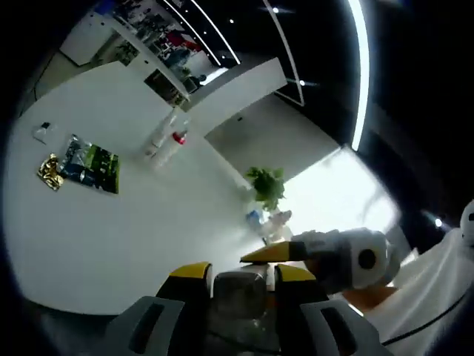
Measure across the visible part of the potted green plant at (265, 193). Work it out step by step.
True size ≈ 33.4 cm
Opposite edges: (265, 168), (265, 209)
Apparent size = 209 - 168 = 41 px
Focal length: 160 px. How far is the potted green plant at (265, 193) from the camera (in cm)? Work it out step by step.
Distance from the camera = focal length × true size / apparent size = 160 × 33.4 / 41 = 130.3 cm
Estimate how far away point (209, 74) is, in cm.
413.4
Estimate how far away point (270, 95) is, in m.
3.430
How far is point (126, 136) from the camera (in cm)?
34.9
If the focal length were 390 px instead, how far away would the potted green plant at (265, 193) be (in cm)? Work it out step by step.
Distance from the camera = focal length × true size / apparent size = 390 × 33.4 / 41 = 317.7 cm
